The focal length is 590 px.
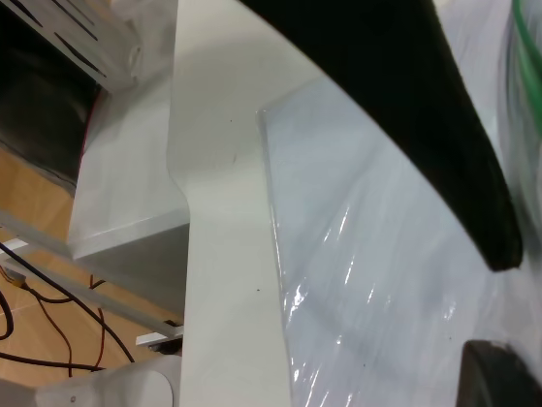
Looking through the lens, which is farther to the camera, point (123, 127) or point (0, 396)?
point (123, 127)

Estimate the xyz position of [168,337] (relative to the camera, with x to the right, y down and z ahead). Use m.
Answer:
(-0.228, 0.299, 1.308)

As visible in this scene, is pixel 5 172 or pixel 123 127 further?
pixel 5 172

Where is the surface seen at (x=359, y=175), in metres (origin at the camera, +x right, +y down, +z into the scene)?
(0.049, -0.015, 0.327)

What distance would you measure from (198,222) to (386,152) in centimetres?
13.1

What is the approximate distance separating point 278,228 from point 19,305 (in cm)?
166.3

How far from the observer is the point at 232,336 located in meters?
0.328

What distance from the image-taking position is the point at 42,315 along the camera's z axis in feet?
5.644

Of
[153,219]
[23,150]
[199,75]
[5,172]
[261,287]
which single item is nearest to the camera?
[261,287]

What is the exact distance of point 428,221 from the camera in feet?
0.945

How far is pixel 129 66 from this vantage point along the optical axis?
1219 mm

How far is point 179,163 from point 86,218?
0.681m

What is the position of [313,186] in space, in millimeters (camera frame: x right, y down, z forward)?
(25, -10, 342)

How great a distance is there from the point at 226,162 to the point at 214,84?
0.262 feet

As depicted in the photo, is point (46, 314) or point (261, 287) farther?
point (46, 314)

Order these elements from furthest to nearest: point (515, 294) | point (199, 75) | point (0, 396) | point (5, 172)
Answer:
1. point (5, 172)
2. point (0, 396)
3. point (199, 75)
4. point (515, 294)

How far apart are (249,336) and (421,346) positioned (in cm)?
9.8

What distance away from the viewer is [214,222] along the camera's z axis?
1.229ft

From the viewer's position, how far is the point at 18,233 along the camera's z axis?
0.953m

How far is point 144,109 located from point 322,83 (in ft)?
2.590

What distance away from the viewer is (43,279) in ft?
3.418

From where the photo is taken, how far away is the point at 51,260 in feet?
3.644

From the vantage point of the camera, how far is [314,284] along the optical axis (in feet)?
1.025
